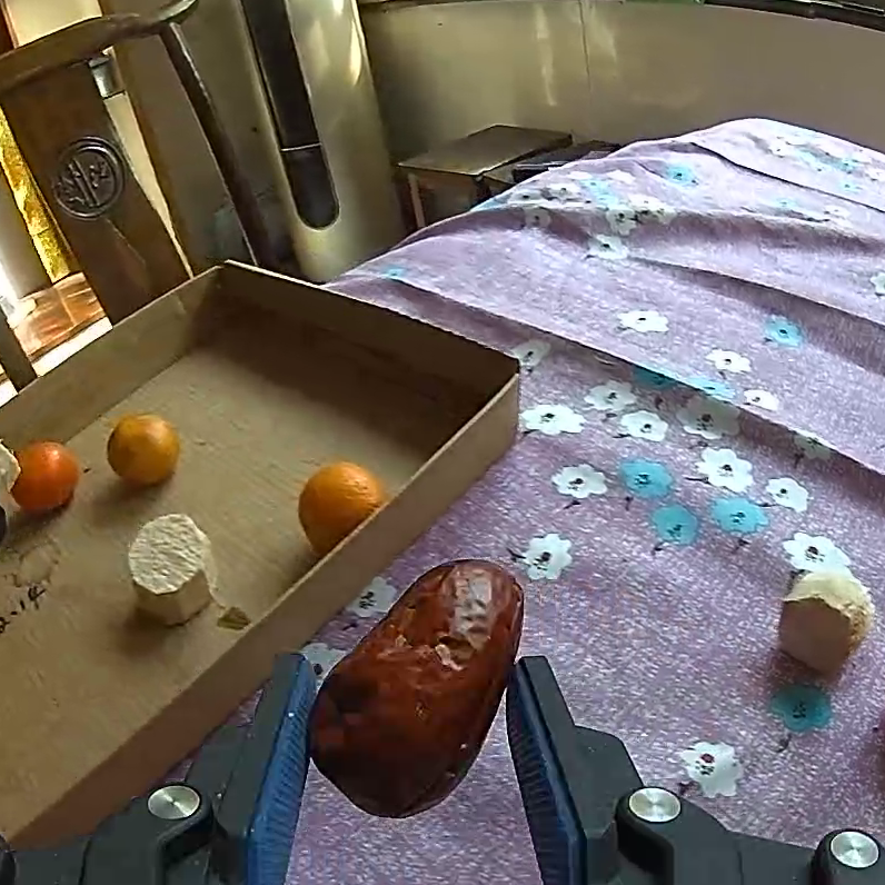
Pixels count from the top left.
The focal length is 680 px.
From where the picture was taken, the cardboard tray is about 22.5 centimeters away.
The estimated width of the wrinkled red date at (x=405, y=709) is 2.6 centimeters.
